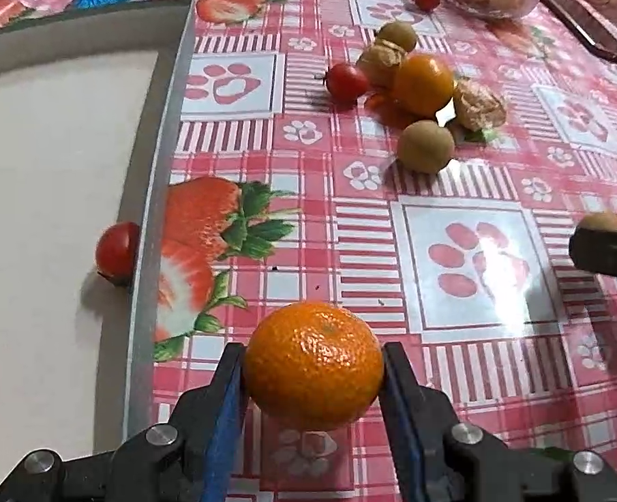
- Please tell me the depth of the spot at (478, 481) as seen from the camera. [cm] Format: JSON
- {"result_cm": 6.3}
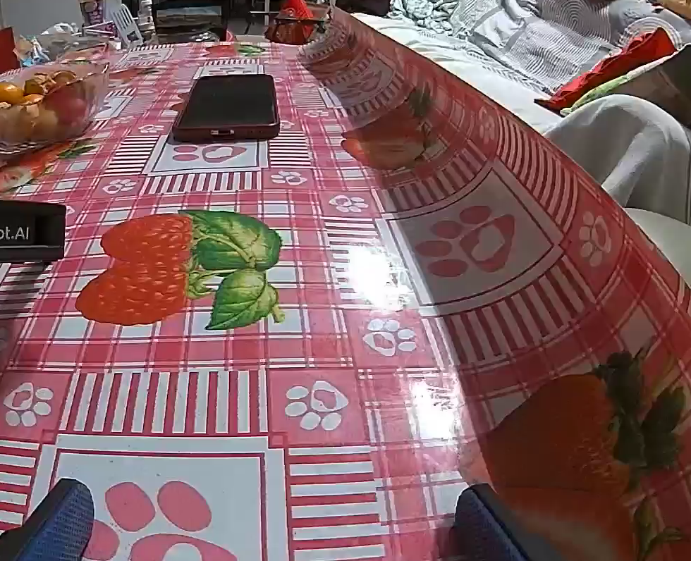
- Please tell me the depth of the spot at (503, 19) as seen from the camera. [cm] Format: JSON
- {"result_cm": 168.7}
